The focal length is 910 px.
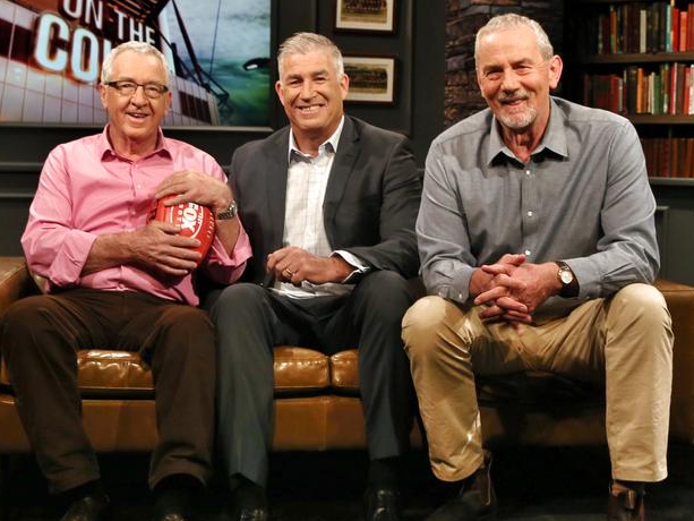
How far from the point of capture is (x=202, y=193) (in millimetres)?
2458

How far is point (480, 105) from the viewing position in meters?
4.19

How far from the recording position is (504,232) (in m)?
2.37

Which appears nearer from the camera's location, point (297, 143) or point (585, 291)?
point (585, 291)

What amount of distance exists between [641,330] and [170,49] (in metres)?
2.35

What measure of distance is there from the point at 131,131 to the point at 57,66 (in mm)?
1155

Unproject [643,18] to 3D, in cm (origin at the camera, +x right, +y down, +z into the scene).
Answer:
(133, -108, 407)

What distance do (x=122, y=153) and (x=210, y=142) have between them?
111cm

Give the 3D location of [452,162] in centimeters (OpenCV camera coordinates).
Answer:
(28, -26, 244)

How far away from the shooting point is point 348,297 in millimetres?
2475

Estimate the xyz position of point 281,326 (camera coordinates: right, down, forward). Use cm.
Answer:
(-18, 18, 246)

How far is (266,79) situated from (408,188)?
4.42 ft

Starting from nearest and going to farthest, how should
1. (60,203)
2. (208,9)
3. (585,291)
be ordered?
(585,291) < (60,203) < (208,9)

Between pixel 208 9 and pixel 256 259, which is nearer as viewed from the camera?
pixel 256 259

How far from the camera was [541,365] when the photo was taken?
2289mm

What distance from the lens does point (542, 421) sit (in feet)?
7.81

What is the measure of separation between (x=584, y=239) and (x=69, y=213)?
4.68 ft

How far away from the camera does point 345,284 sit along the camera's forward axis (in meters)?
2.53

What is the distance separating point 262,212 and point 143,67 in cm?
54

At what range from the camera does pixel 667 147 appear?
408 cm

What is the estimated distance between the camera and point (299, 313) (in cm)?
247

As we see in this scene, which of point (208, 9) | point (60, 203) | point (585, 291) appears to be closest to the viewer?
point (585, 291)

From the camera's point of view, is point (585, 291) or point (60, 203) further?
point (60, 203)
